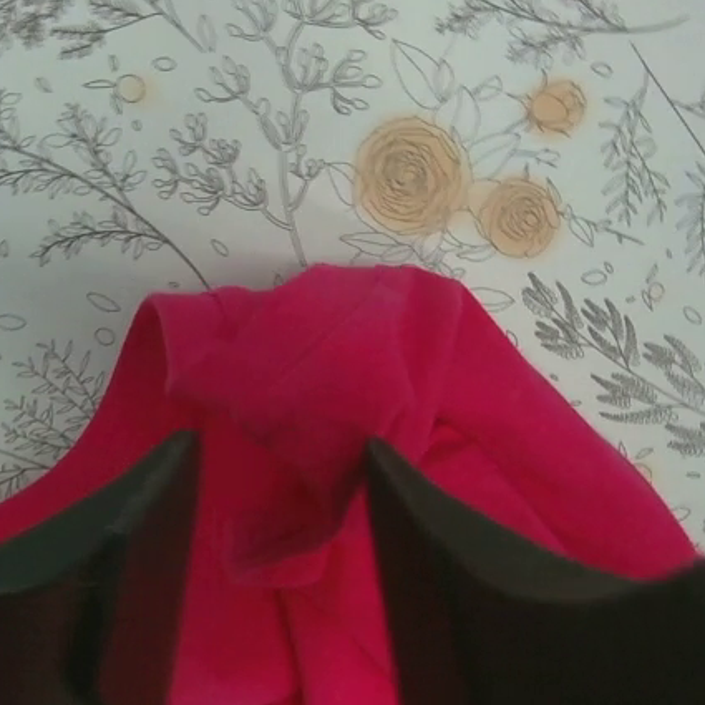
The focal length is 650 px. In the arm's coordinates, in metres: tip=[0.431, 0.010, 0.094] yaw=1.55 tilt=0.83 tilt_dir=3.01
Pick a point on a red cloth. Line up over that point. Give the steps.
Red cloth: pixel (322, 364)
Spot straight below the gripper: (276, 449)
Gap right in the image ≈ 0.012 m
Gap up in the image ≈ 0.019 m
Image right, in the arm's axes = (cos(yaw), sin(yaw)) = (cos(1.55), sin(1.55)) = (0.021, 1.000)
Image up, in the arm's axes = (-sin(yaw), cos(yaw)) = (-1.000, 0.021)
Move = gap right * image right + gap up * image up = 0.012 * (0.021, 1.000) + 0.019 * (-1.000, 0.021) = (-0.019, 0.012) m
Target = tip + move = (0.431, 0.010) + (-0.019, 0.012) = (0.412, 0.022) m
Distance to move = sqrt((-0.019)^2 + 0.012^2) = 0.022 m
Lined up to begin with (within 0.02 m)? 0.022 >= 0.02, so no
